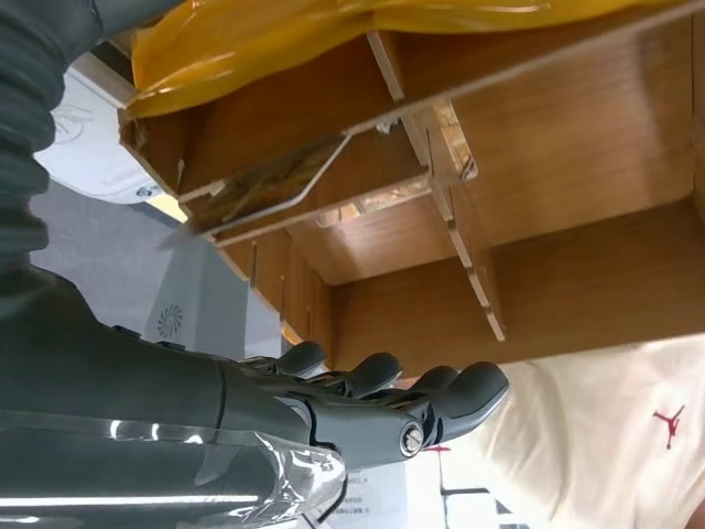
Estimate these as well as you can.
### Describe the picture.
A dark robotic hand reaches out beside a brown wooden shelf-like structure with dividers, with yellow plastic at the top and pale fabric bearing a red logo at the lower right.

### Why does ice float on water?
Ice floats because it is less dense than liquid water.

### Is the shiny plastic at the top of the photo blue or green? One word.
Yellow.

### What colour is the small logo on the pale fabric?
The small logo on the pale fabric is red.

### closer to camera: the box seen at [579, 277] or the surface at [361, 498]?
The box seen at [579, 277]

